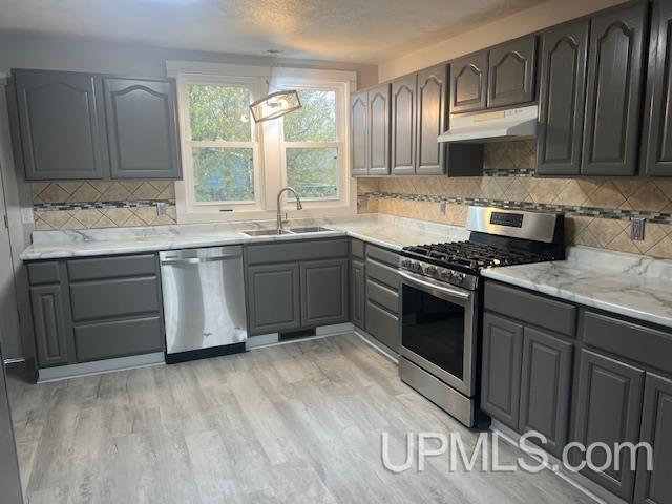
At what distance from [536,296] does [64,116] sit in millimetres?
3295

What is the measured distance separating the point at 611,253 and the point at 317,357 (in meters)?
2.17

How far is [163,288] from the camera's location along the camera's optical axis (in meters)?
3.61

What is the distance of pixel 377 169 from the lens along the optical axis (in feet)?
13.7

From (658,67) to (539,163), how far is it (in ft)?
2.31

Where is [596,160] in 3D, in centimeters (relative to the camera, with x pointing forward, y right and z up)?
(230, 123, 43)

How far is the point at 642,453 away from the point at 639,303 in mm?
577

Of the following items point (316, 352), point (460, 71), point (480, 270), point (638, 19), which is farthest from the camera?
point (316, 352)

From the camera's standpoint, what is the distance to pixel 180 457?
8.23ft

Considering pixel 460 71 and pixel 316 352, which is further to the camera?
pixel 316 352

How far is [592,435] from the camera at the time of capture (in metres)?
2.09

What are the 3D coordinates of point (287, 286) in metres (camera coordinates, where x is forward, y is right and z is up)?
(4.00, -0.40, -0.28)

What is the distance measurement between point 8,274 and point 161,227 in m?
1.15

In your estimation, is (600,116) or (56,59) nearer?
(600,116)

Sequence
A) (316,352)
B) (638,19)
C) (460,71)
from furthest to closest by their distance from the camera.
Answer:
1. (316,352)
2. (460,71)
3. (638,19)

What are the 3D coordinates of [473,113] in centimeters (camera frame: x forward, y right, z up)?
(303, 85, 86)

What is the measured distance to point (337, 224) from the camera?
4.73 meters

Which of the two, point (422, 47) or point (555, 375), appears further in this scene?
point (422, 47)

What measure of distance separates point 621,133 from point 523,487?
1663 millimetres

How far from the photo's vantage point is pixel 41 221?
376 centimetres

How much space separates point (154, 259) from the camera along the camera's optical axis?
355 cm

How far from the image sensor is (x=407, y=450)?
8.31ft

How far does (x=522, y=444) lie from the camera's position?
2.52m
